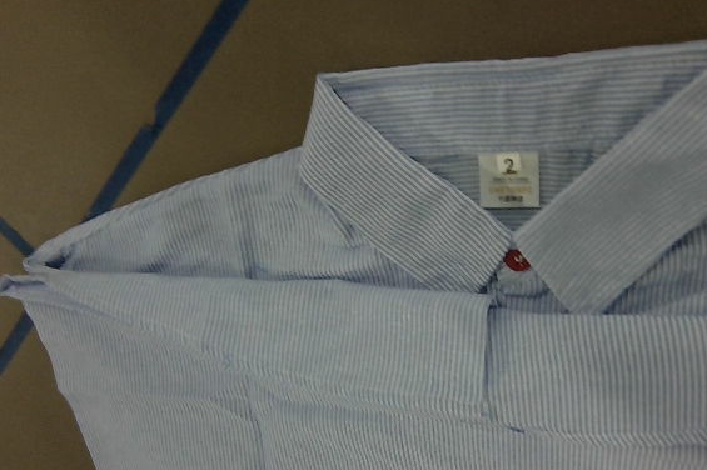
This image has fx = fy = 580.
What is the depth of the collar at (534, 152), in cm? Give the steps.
Actual size ≈ 9.5 cm
Edges: (527, 58), (546, 284)
Apparent size = √((546 - 527)² + (284 - 58)²) = 227 px
Depth = focal length × actual size / apparent size = 580 × 9.5 / 227 = 24.3 cm
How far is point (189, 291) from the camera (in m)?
0.304
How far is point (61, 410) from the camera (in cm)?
39.0
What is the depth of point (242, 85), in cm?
26.9
